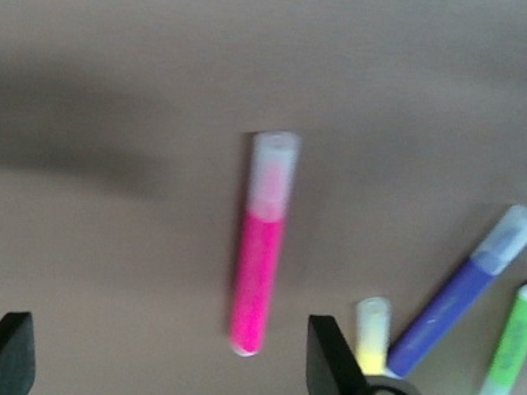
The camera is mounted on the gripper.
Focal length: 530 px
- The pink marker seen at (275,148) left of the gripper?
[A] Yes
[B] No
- [B] No
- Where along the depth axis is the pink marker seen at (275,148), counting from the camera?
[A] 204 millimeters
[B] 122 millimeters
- [A] 204 millimeters
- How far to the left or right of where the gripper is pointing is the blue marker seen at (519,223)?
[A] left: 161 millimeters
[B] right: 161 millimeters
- [B] right: 161 millimeters
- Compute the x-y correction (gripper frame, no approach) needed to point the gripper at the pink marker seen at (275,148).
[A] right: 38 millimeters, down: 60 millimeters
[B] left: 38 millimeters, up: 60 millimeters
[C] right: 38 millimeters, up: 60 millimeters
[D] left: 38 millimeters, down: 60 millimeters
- [C] right: 38 millimeters, up: 60 millimeters
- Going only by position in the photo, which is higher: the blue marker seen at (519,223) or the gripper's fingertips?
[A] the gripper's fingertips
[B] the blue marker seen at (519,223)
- [B] the blue marker seen at (519,223)
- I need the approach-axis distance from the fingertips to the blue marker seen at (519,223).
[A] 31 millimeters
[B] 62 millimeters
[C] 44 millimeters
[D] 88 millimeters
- [D] 88 millimeters
